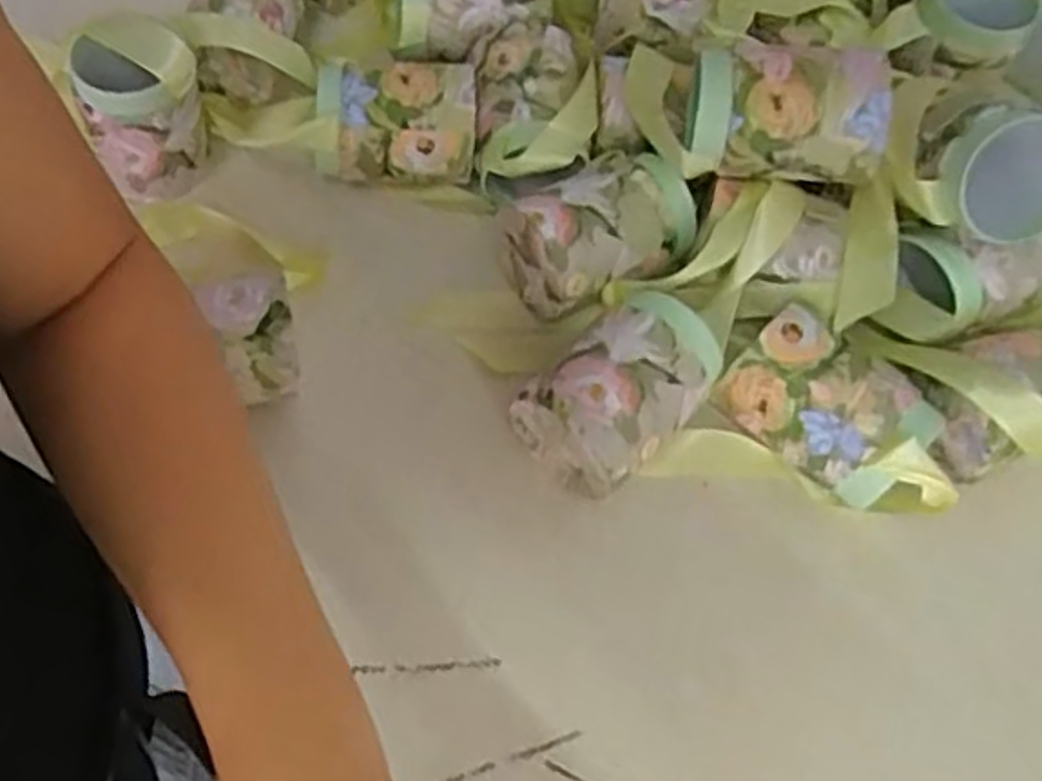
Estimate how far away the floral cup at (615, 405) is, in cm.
55.7
